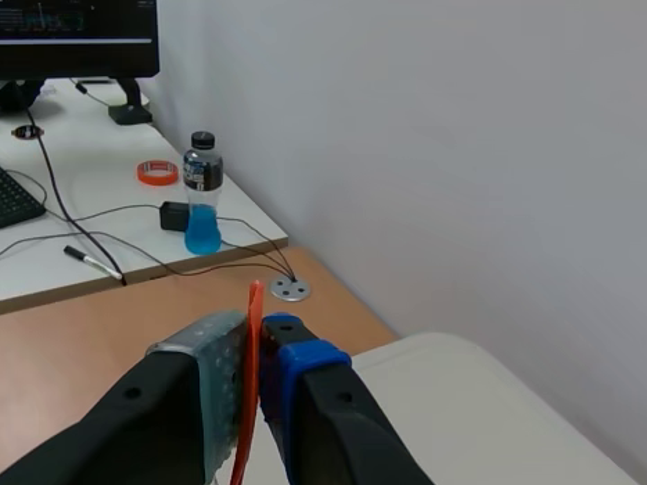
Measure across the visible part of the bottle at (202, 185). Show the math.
Physical size: about 22.4 cm
Edge pixels: (202, 132), (202, 254)
Apparent size = 254 - 132 = 122 px
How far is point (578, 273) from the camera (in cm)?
61.5
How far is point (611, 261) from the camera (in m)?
0.578
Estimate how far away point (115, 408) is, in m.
0.083
